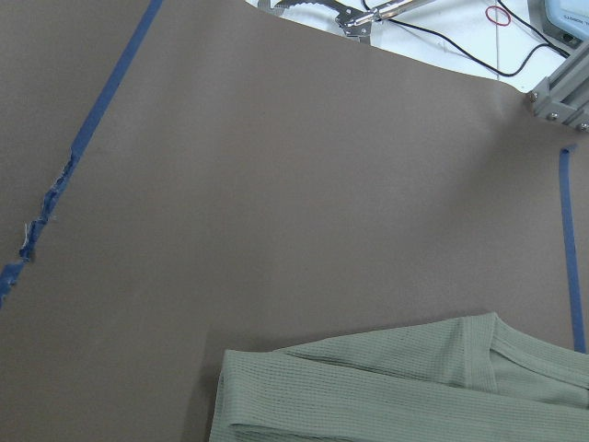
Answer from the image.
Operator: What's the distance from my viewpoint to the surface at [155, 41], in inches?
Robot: Approximately 14.4 inches
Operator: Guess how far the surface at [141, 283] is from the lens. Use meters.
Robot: Approximately 0.278 meters
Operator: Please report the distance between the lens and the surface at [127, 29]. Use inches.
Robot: Approximately 14.4 inches
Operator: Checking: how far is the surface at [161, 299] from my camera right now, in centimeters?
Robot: Approximately 27.6 centimeters
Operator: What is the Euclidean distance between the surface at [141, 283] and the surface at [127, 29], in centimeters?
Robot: Approximately 22.8 centimeters
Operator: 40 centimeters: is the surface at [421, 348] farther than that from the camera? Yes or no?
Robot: No
